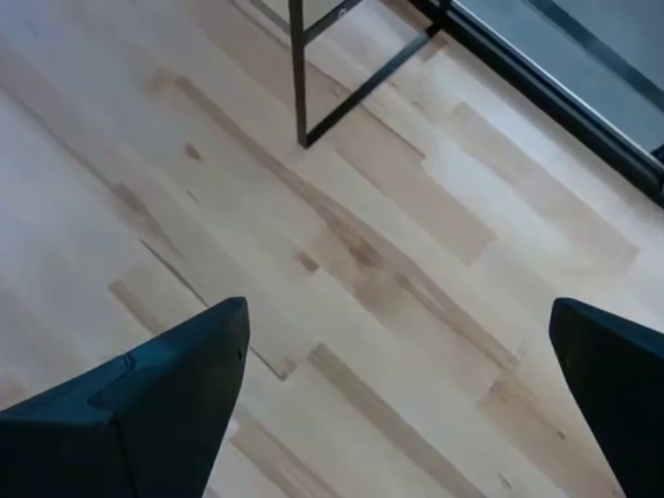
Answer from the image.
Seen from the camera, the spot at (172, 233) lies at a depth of 394 mm.
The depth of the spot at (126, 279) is 383 mm.
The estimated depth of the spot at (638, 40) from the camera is 1530 mm.
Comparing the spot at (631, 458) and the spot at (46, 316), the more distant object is the spot at (46, 316).
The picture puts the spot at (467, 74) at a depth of 449 mm.
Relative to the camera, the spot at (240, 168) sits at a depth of 413 mm.
